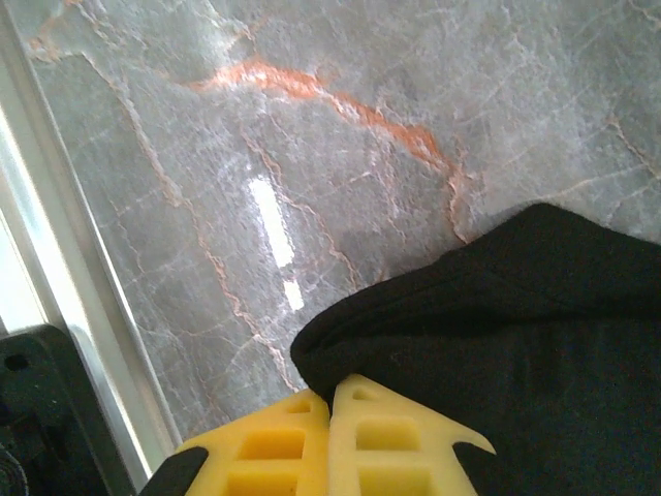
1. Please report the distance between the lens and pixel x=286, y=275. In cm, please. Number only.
12.9
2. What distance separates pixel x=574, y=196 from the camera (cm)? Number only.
10.6
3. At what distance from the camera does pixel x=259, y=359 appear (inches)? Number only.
5.4
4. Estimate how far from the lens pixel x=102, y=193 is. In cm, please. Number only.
13.9
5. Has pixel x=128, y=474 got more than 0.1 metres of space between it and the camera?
Yep
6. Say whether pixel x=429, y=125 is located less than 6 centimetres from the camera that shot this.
Nope
